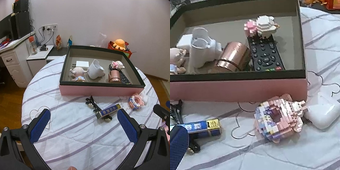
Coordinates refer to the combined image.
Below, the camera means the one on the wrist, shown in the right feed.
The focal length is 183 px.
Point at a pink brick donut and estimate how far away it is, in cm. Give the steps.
Location: (277, 120)
Endpoints: (256, 129), (305, 105)
Size in the image = sqrt((305 - 256)**2 + (129 - 105)**2) = 55 px
True size ~ 6.4 cm
Depth = focal length * true size / size in the image = 183 * 6.4 / 55 = 21.3 cm
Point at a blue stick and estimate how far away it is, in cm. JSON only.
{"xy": [196, 128], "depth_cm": 21.1}
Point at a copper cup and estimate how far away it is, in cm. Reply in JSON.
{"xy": [233, 58], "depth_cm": 25.1}
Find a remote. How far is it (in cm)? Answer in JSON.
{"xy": [266, 55], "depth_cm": 28.1}
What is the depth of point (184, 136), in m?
0.101
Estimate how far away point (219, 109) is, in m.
0.252
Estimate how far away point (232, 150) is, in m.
0.208
